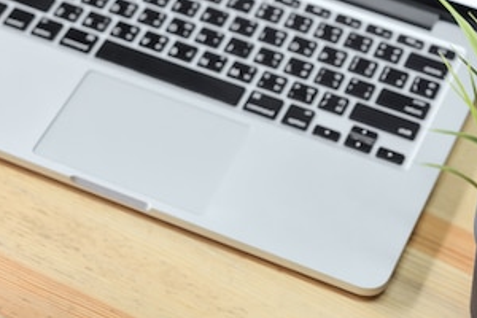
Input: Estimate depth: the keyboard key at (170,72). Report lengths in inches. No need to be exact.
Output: 36
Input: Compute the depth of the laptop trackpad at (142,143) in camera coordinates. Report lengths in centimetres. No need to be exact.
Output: 89
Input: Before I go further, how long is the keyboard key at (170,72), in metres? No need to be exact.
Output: 0.08
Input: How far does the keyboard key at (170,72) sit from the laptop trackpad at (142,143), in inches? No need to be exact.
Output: 2
